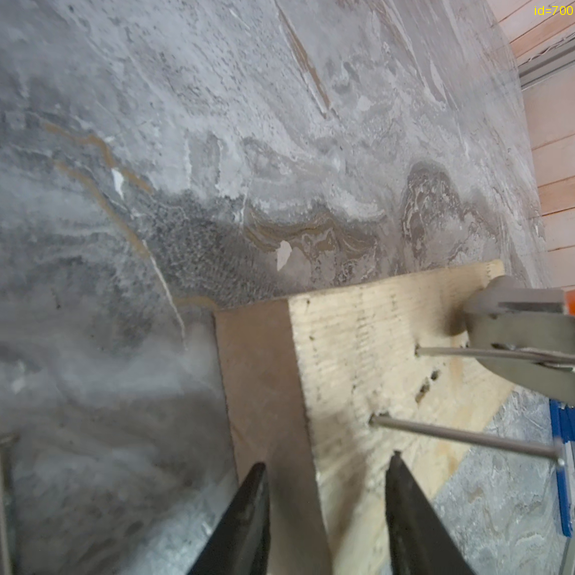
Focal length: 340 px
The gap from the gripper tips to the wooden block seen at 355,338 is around 0.036 meters.
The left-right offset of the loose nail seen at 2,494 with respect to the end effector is 0.069 meters left.
